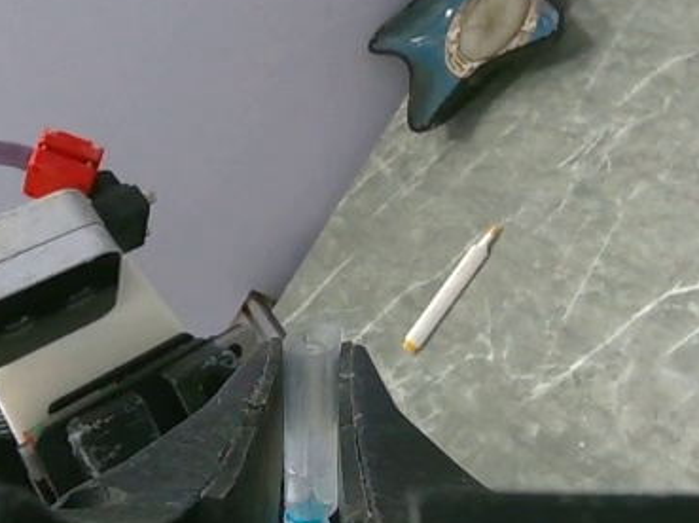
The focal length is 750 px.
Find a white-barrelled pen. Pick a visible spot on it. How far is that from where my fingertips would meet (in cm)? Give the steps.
Where the fingertips would meet: at (310, 363), depth ≈ 14.9 cm
White-barrelled pen: at (455, 288), depth ≈ 54.8 cm
Forward = object depth - fingertip depth = 54.8 - 14.9 = 39.9 cm
Right of the fingertips ≈ 9.2 cm
Down from the fingertips ≈ -0.5 cm
Distance = sqrt(forward^2 + right^2 + down^2) = sqrt(39.9^2 + 9.2^2 + (-0.5)^2) = 40.9 cm
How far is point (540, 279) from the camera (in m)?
0.50
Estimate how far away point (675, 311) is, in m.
0.42
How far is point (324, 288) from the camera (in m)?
0.68
